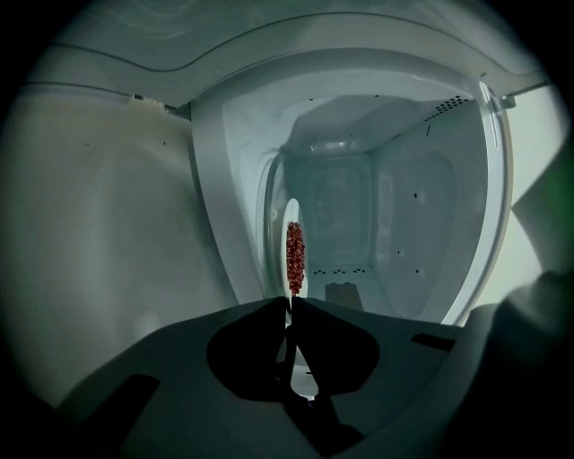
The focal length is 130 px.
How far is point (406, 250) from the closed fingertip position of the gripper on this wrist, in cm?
19.4

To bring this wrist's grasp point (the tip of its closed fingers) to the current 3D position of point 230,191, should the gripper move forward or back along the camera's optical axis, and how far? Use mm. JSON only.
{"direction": "back", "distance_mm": 25}

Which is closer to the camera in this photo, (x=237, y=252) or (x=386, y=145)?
(x=237, y=252)

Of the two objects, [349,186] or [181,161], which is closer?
[181,161]

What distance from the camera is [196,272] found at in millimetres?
90

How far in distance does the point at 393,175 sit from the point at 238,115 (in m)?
0.246

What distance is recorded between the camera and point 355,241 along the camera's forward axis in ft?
0.966

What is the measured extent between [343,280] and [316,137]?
0.945 feet

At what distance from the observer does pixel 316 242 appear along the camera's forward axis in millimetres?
312

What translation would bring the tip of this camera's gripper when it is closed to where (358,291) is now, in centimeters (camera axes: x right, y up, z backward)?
(13.3, -7.0, -13.0)

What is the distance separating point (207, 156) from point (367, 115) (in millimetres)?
171

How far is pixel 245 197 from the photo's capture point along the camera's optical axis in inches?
3.79

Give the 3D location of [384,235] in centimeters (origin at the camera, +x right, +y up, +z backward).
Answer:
(19.7, -1.1, -24.3)

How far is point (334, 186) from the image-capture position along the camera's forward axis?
10.88 inches

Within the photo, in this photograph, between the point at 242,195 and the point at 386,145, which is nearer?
the point at 242,195

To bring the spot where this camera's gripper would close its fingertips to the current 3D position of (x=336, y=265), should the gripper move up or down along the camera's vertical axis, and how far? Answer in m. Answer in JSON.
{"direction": "down", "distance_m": 0.034}

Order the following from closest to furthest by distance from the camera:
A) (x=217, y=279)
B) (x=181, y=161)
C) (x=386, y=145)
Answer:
1. (x=181, y=161)
2. (x=217, y=279)
3. (x=386, y=145)

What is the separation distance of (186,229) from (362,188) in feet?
1.013

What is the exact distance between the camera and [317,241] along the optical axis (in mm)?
311

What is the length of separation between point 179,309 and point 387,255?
0.314 metres

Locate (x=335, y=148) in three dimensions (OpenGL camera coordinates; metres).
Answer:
(0.095, 0.162, -0.237)

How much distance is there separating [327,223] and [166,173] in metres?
0.287

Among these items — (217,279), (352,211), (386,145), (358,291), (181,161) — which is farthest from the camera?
(352,211)

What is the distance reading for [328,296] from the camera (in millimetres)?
246

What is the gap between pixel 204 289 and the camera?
93 millimetres

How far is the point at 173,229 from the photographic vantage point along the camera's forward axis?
76mm

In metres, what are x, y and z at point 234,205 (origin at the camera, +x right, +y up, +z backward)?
(-0.036, 0.017, -0.088)
